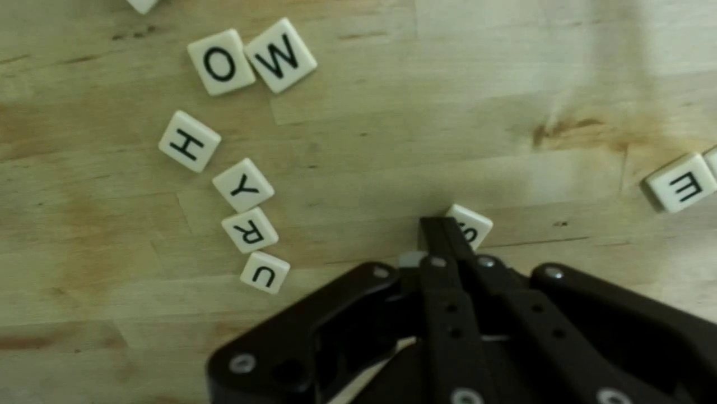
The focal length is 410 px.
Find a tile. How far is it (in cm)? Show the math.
Position in the image: (277, 52)
Opposite edges: (258, 72), (302, 41)
Size in the image = √((302 − 258)² + (72 − 41)²) = 54 px
Real size ≈ 1.9 cm
Depth = focal length × real size / size in the image = 410 × 1.9 / 54 = 14.4 cm
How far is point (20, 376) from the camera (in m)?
0.251
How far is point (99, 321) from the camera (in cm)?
22.1
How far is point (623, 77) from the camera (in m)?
0.141
